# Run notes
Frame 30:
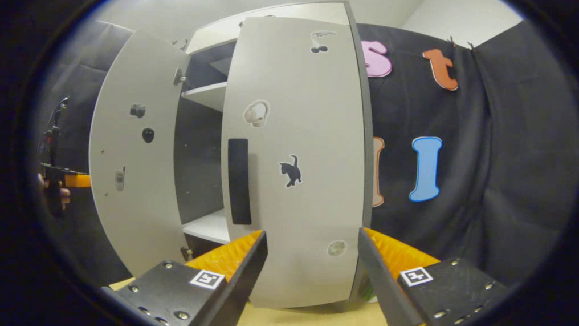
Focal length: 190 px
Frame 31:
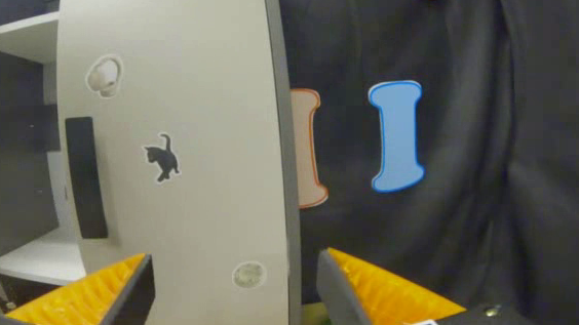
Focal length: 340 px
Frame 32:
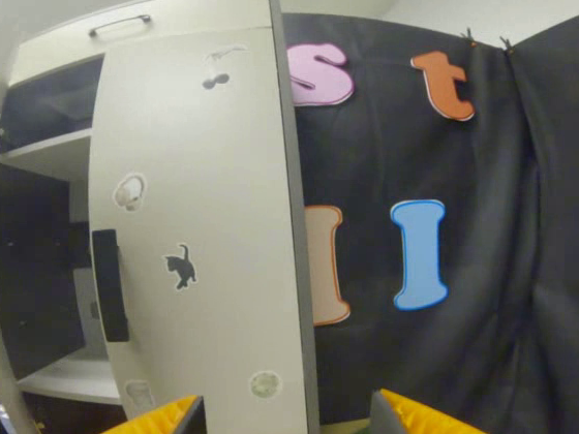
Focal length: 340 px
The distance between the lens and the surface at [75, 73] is 45.8 cm.
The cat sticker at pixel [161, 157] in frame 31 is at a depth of 36.5 cm.
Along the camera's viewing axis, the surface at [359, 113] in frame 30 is 31.8 cm out.
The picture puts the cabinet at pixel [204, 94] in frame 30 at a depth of 47.6 cm.
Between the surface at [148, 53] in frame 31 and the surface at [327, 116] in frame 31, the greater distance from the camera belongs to the surface at [327, 116] in frame 31.
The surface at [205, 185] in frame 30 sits 61.3 cm from the camera.
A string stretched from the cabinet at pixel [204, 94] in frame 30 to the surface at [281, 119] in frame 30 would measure 31.5 cm.
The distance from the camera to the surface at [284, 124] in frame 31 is 38.7 cm.
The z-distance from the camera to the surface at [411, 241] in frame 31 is 89.4 cm.
